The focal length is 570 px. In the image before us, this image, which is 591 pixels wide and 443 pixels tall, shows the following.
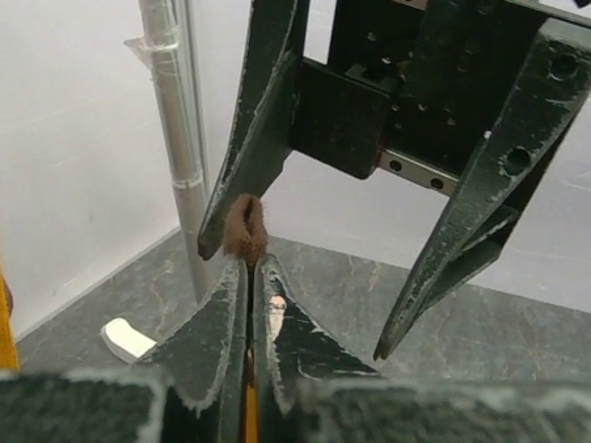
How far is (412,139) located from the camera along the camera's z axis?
24.0cm

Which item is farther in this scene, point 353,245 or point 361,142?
point 353,245

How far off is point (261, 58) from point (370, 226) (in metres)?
0.624

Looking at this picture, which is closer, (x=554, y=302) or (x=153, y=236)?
(x=554, y=302)

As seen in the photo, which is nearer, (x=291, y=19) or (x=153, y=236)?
(x=291, y=19)

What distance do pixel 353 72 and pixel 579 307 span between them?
61.7cm

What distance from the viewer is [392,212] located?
2.618ft

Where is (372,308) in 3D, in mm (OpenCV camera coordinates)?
(94, 106, 710)

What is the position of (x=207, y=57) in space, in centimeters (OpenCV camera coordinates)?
(-13.4, -25.0, 84.3)

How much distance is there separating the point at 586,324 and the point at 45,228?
2.157 feet

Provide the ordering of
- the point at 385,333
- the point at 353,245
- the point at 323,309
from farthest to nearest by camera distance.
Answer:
the point at 353,245 → the point at 323,309 → the point at 385,333

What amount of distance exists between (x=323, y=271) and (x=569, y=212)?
1.028ft

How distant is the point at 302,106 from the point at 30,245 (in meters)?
0.550

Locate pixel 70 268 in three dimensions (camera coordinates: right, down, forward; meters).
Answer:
(-0.303, 0.062, 0.744)

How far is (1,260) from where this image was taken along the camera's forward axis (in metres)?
0.650

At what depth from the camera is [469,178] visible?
194mm

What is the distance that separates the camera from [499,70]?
0.201 metres

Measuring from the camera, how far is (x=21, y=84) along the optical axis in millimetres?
630

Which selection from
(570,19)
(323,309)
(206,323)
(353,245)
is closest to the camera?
(206,323)

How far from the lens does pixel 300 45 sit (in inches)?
8.70

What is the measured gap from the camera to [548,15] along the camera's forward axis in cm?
18.1

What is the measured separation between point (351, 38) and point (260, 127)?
55mm

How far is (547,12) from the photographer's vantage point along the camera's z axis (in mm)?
181
